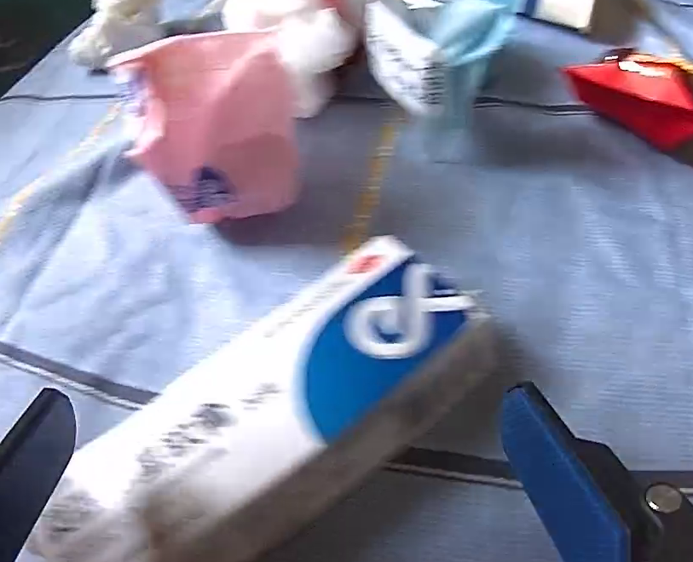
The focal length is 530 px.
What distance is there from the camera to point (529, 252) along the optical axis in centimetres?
17.7

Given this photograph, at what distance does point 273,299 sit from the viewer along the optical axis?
17.6 cm

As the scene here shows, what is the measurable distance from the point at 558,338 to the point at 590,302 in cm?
1.9

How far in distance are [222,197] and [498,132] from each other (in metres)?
0.12

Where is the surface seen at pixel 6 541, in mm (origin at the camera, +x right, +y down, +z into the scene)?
(-58, 48, 70)

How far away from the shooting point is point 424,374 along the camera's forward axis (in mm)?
133

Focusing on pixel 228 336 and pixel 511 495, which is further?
pixel 228 336

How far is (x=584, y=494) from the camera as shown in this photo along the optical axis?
76mm

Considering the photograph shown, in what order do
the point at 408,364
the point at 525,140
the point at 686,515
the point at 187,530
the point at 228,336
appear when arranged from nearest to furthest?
the point at 686,515 < the point at 187,530 < the point at 408,364 < the point at 228,336 < the point at 525,140

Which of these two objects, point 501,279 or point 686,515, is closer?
point 686,515

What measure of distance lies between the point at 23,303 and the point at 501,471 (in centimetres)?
18.6

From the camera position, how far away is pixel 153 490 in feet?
0.38

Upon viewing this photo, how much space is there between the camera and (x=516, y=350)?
156 millimetres

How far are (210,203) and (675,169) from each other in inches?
7.70

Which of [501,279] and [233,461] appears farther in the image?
[501,279]

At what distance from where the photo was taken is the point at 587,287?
16.5 centimetres

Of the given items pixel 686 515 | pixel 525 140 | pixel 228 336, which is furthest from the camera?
pixel 525 140

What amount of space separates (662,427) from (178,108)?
178 mm

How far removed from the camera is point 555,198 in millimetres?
190

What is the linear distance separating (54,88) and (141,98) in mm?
202

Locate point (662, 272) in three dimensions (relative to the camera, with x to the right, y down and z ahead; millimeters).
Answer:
(115, -1, 165)

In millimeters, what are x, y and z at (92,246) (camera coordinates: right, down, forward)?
(-105, -13, 199)

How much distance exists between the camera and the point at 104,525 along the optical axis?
10.9 cm
